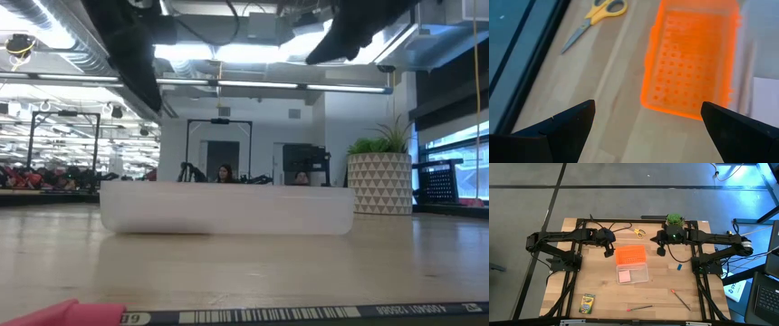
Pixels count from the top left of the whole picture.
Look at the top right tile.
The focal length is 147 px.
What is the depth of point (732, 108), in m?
0.244
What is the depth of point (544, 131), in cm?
6.1
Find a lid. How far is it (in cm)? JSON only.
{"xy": [693, 63], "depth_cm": 26.9}
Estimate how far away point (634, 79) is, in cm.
28.7
